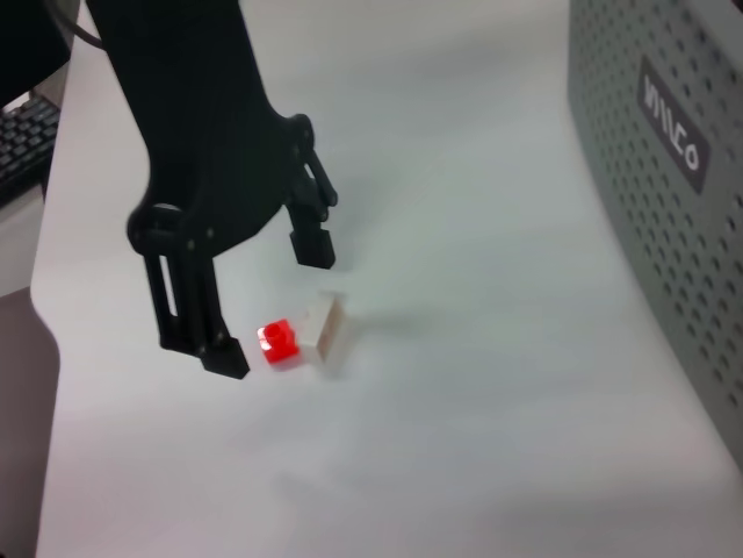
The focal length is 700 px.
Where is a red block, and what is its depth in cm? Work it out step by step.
Pixel: (279, 340)
Edges: (272, 322), (284, 360)
Size in the image = √((284 − 272)² + (360 − 322)²) = 40 px
Real size ≈ 1.9 cm
Depth = focal length × real size / size in the image = 700 × 1.9 / 40 = 33.2 cm
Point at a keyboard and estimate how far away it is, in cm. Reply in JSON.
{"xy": [28, 141], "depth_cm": 76.1}
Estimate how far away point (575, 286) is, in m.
0.334
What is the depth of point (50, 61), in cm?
71.4
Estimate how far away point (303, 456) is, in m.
0.305
